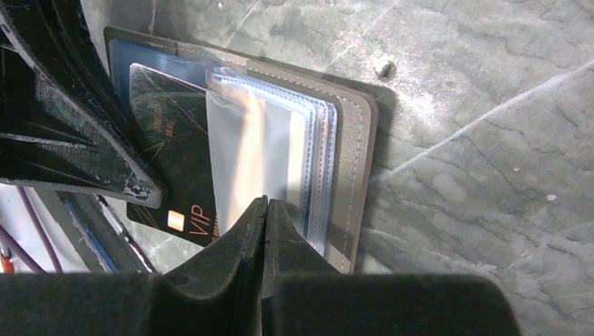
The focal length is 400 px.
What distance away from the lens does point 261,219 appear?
0.392 feet

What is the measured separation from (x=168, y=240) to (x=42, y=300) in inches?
9.28

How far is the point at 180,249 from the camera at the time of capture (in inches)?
9.76

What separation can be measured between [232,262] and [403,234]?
0.069 metres

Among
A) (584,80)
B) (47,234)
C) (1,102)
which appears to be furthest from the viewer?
(47,234)

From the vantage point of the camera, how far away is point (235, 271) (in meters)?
0.080

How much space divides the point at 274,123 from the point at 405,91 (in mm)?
48

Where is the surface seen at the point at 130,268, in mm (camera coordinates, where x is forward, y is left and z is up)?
(318, 136, -82)

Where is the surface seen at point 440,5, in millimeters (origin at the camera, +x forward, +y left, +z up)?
(102, -37, 42)

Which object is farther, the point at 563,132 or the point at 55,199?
the point at 55,199

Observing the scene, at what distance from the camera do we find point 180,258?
0.253m

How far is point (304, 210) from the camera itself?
14.6 centimetres

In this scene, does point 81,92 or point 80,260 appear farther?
point 80,260

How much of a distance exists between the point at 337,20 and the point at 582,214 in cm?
8.4

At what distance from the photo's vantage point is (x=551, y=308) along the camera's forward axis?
0.359ft

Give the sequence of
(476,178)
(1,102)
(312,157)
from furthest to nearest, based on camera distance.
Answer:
1. (1,102)
2. (312,157)
3. (476,178)

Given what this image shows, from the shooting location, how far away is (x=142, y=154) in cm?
18.1

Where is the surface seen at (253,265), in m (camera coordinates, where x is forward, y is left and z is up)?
(0.087, 0.010, -0.021)

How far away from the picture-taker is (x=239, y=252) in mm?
92

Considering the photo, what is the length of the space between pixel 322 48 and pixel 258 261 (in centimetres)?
7.4

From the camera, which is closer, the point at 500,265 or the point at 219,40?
the point at 500,265

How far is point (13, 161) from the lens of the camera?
17.2cm
